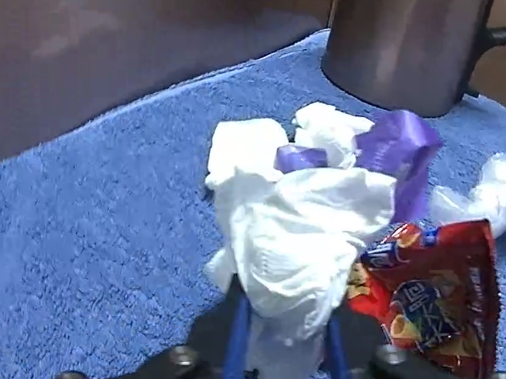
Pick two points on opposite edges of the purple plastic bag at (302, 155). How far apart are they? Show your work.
Real size ~ 2.6 cm
Edges: (274, 160), (326, 152)
Size in the image = sqrt((326 - 274)**2 + (160 - 152)**2) = 53 px
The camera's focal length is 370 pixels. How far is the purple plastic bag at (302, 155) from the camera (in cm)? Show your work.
Depth = focal length * real size / size in the image = 370 * 2.6 / 53 = 18.2 cm
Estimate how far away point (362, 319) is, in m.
0.096
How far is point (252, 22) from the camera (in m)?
0.356
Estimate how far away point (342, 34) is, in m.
0.333
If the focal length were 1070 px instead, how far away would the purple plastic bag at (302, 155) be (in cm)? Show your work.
Depth = focal length * real size / size in the image = 1070 * 2.6 / 53 = 52.5 cm
